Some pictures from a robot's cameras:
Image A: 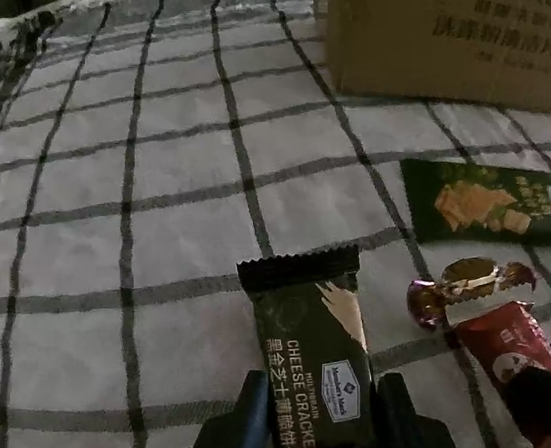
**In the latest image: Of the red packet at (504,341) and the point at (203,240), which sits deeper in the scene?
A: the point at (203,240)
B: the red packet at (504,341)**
A

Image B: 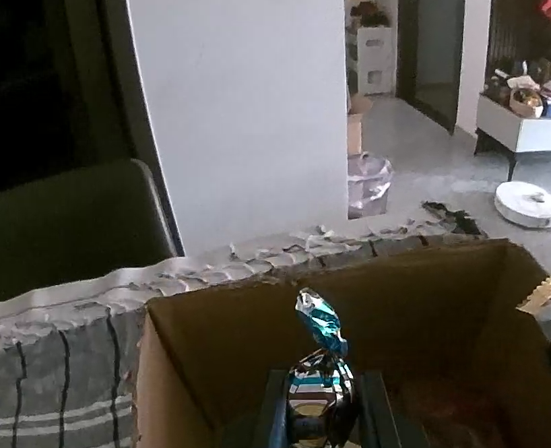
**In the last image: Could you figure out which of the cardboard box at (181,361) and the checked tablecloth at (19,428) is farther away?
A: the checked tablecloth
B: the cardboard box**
A

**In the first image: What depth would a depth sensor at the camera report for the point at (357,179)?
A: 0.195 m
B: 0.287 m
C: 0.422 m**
A

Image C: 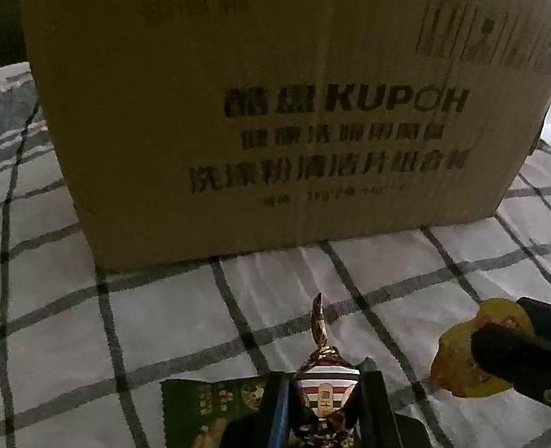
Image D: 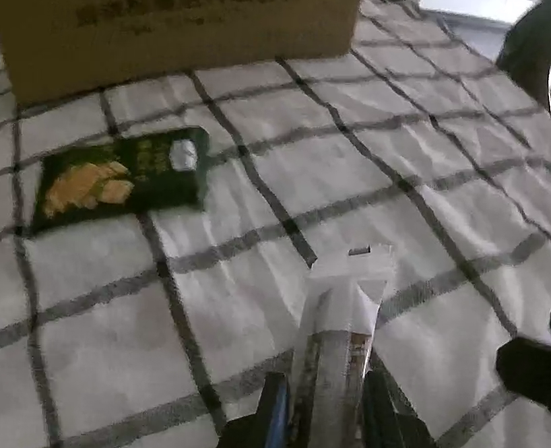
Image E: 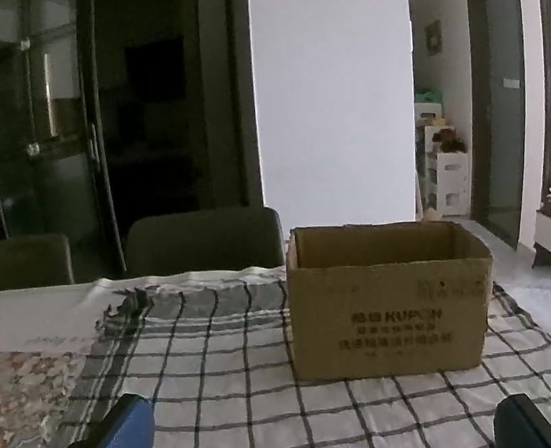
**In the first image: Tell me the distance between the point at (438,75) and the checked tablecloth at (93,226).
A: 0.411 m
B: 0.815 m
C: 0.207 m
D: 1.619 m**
C

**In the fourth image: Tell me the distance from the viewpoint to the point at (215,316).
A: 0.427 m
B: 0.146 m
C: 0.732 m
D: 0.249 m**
B

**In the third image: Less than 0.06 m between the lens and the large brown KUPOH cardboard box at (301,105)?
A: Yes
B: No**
B

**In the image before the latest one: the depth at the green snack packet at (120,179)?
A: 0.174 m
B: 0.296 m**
A

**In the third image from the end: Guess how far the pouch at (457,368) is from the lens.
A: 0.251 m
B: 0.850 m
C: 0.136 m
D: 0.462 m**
C

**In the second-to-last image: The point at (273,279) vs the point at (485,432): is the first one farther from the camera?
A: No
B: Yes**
B

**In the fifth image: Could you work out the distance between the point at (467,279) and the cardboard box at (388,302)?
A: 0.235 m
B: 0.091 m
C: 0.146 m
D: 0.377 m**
B

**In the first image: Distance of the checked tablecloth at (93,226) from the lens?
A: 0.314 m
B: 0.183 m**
B

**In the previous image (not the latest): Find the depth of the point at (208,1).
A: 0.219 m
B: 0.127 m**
A

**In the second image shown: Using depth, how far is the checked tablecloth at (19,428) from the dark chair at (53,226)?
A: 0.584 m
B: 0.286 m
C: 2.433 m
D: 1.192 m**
B

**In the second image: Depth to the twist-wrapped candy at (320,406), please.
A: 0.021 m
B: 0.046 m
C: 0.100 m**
C

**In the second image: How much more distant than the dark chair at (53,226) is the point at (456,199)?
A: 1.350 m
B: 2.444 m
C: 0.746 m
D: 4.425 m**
A

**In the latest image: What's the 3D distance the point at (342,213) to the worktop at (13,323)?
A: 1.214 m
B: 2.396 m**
A

